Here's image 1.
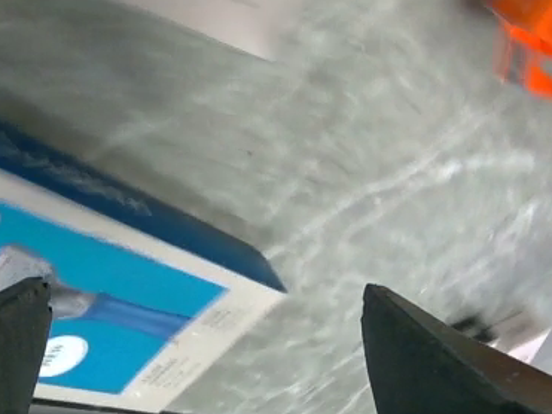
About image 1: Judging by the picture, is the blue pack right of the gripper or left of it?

left

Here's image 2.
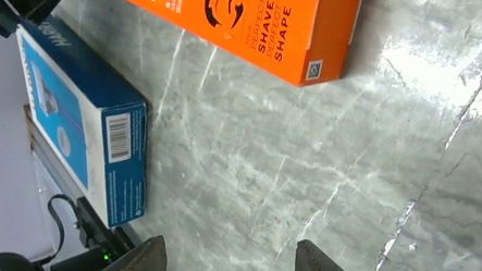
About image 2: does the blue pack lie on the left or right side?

left

